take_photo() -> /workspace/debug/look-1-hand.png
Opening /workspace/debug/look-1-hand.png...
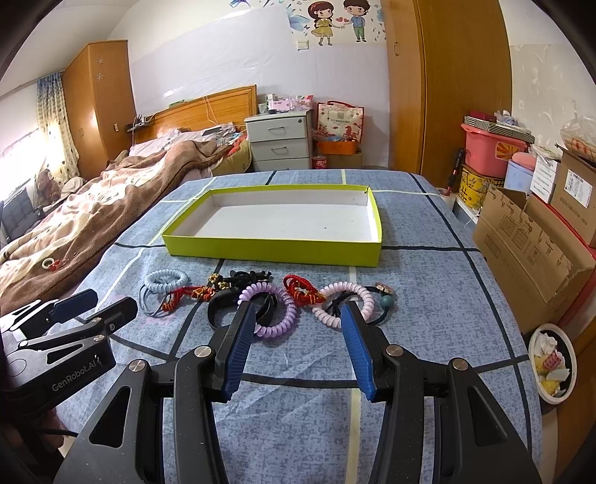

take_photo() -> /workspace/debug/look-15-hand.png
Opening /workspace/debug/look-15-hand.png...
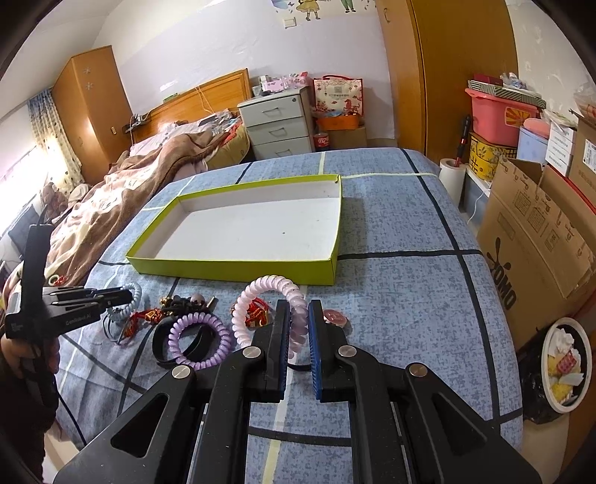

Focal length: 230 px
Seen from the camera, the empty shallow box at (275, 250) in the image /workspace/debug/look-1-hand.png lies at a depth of twenty-five centimetres.
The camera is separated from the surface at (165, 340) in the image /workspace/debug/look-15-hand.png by nineteen centimetres.
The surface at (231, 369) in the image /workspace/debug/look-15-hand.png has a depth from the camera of seven centimetres.
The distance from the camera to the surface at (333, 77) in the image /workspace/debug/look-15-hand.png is one hundred twenty-nine centimetres.
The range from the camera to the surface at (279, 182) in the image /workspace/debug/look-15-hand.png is thirty-one centimetres.
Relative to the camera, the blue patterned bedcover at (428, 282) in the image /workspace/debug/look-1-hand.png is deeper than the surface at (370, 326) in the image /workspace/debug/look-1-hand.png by twelve centimetres.
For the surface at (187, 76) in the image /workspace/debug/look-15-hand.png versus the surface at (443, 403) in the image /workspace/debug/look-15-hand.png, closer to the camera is the surface at (443, 403) in the image /workspace/debug/look-15-hand.png.
